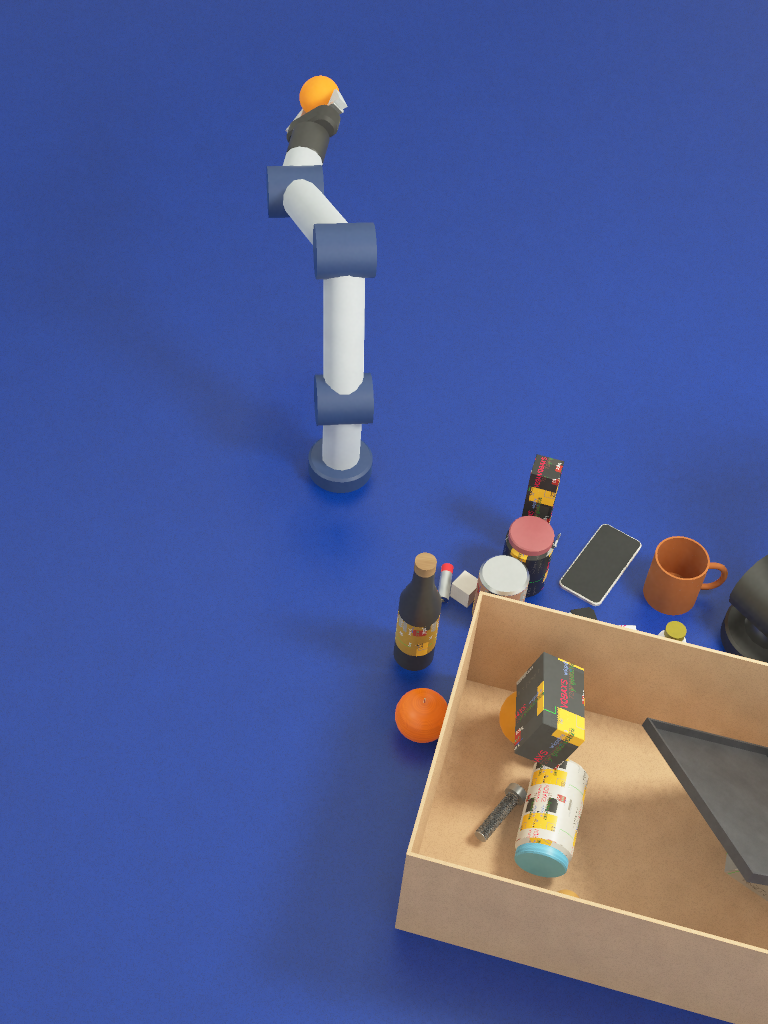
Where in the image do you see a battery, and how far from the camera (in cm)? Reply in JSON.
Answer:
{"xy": [445, 582], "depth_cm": 220.5}

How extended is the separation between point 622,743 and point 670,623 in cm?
18.6

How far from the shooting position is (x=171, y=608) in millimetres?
2169

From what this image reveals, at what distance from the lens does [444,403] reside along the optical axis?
2.46m

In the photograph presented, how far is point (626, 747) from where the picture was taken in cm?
206.0

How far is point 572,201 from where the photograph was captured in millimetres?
2818

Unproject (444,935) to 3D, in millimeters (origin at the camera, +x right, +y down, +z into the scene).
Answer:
(78, 545, 1853)

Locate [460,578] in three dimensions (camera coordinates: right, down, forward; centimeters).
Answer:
(11.7, 10.1, 219.3)

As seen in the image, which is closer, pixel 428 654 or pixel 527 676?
pixel 527 676

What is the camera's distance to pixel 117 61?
3021mm

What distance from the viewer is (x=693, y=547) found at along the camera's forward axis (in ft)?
7.20

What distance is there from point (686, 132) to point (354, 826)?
1.72 metres

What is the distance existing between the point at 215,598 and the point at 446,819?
495 mm

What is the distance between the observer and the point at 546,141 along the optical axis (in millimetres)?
2933

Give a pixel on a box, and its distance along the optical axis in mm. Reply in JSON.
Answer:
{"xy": [550, 711], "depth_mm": 1867}

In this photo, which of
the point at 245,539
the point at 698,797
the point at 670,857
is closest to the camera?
the point at 698,797

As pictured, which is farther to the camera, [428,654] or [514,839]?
[428,654]

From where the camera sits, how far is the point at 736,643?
2.14 meters

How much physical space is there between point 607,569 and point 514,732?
0.38 metres
